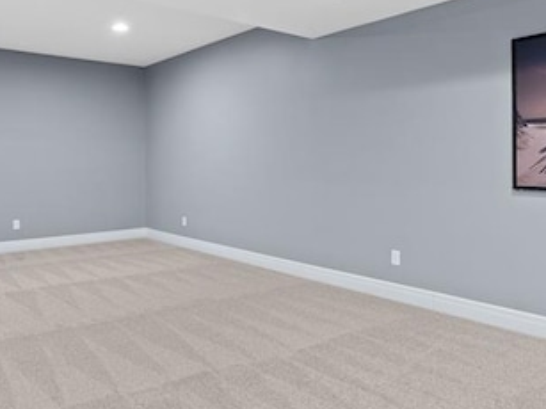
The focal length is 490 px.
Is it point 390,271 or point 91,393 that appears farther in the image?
point 390,271

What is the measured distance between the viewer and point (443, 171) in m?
4.16

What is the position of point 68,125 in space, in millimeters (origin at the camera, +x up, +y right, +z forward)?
(1153, -2965, 6839)

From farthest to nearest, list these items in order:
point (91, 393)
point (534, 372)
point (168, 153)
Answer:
point (168, 153) > point (534, 372) > point (91, 393)

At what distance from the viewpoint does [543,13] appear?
3491 millimetres

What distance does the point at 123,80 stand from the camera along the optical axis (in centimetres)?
734

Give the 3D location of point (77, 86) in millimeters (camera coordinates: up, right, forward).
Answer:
(1730, -2859, 6858)

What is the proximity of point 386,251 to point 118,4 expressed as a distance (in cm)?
340

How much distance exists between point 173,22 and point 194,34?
1.91 ft

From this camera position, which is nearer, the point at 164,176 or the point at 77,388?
the point at 77,388

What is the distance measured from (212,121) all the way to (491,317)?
3933 mm

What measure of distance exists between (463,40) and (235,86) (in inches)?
113

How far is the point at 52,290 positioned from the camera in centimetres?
462

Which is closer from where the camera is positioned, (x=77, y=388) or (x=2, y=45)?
(x=77, y=388)

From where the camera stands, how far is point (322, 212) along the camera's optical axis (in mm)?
5101

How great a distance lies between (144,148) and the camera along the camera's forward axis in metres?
7.64

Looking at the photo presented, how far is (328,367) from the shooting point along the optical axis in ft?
10.1

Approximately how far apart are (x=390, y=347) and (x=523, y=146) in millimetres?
1713

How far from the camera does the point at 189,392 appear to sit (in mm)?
2697

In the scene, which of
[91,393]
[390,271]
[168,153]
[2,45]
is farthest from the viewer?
[168,153]

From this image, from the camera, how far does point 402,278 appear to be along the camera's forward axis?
4.48m

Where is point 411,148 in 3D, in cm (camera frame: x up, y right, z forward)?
(50, 118, 435)

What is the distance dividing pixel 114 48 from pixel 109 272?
9.79 ft
